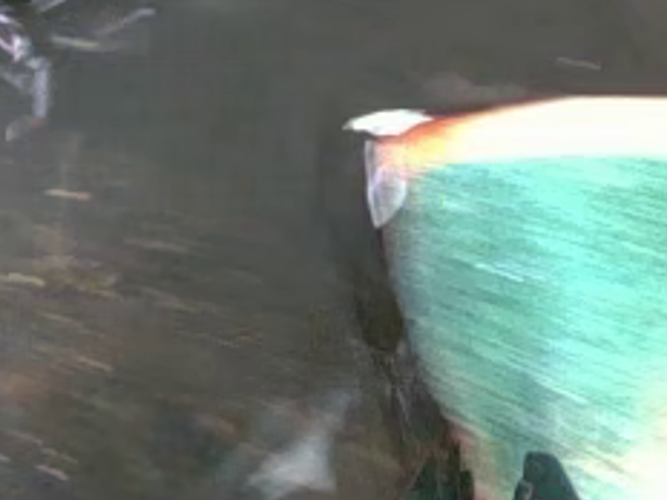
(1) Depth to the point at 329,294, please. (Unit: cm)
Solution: 13.8 centimeters, roughly.
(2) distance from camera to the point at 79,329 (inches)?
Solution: That's 5.2 inches.
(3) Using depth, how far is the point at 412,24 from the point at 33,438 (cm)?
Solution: About 7.7 centimeters apart.
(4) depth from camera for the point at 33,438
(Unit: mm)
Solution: 135 millimeters from the camera.
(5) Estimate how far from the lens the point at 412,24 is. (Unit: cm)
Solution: About 13.4 centimeters from the camera.
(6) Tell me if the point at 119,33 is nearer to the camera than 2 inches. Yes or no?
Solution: no
